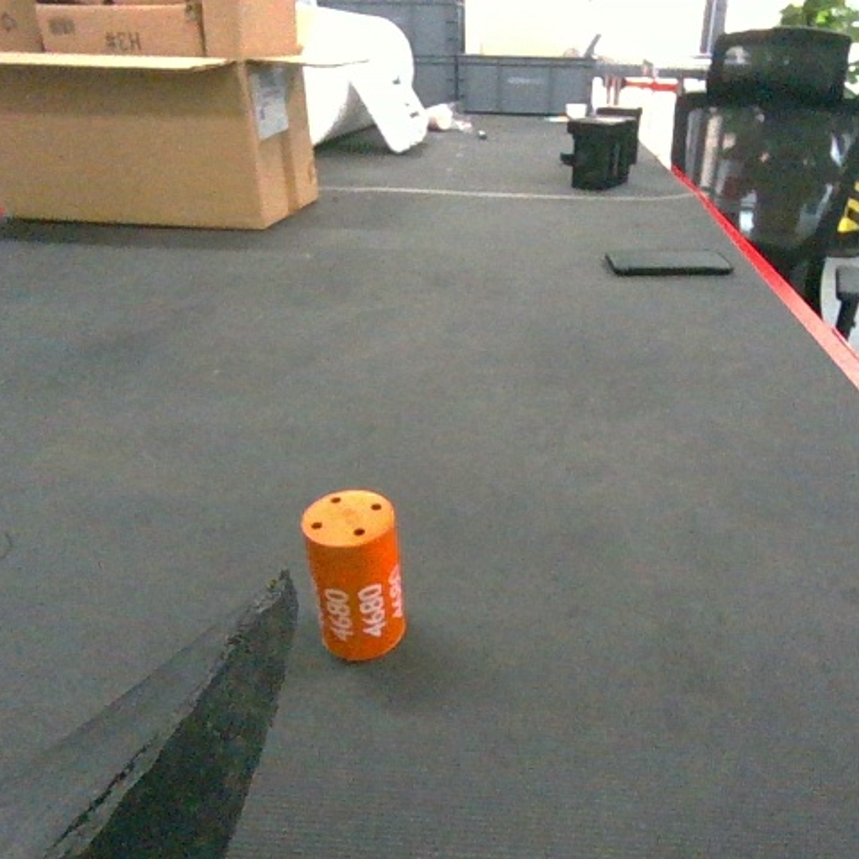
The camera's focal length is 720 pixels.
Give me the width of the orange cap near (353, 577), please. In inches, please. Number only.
1.7
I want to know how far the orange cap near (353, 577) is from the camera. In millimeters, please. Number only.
345
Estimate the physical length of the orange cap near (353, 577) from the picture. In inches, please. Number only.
3.5
